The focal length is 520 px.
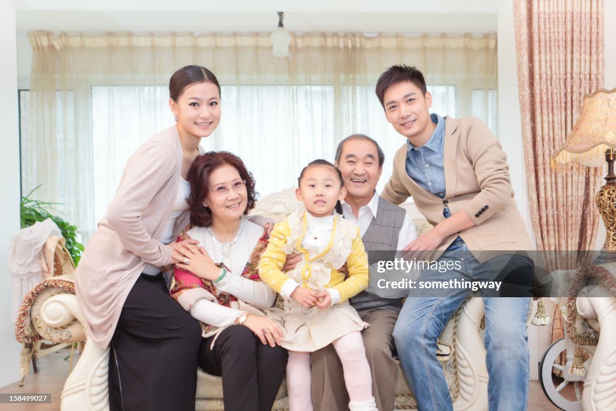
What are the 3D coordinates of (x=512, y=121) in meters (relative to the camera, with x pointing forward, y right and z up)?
(3.48, 1.36, 0.56)

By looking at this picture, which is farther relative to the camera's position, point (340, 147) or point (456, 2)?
point (456, 2)

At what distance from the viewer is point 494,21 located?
462 cm

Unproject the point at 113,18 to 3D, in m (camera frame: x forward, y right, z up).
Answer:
(4.61, -1.71, 1.64)

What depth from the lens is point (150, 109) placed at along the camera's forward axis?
16.3 ft

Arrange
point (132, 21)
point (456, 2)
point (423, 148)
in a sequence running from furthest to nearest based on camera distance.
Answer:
point (132, 21)
point (456, 2)
point (423, 148)

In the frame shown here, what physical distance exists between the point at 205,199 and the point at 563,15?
261 cm

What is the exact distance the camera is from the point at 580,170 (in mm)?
3248

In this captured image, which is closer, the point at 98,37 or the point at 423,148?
the point at 423,148

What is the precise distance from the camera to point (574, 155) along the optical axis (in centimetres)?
273

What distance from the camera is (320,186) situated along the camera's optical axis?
6.28 ft

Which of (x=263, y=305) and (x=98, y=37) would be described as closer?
(x=263, y=305)

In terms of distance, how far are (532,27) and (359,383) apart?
259 centimetres

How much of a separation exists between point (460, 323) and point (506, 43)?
227 cm

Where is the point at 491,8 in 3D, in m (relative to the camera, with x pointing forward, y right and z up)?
(3.65, 1.28, 1.37)

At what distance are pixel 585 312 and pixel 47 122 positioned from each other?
4669mm

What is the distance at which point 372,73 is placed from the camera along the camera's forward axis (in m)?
4.95

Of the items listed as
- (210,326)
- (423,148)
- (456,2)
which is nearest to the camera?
(210,326)

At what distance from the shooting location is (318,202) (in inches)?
75.8

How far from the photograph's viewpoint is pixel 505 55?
3.54 m

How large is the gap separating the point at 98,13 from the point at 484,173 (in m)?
3.80

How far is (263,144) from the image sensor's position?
4.98 meters

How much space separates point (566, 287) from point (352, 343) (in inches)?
47.7
